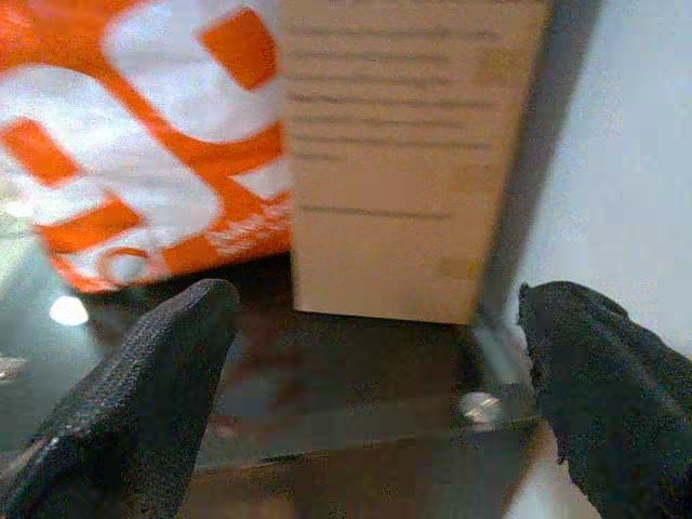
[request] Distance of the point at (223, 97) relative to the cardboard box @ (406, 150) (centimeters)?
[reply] 16.7 centimeters
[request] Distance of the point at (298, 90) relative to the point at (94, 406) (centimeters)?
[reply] 28.6 centimeters
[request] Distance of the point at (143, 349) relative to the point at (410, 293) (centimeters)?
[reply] 35.1 centimeters
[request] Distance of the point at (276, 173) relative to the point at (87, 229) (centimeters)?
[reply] 19.1 centimeters
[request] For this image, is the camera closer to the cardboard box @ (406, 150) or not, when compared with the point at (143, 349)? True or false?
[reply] false
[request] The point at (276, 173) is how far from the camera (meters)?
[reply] 0.425 meters
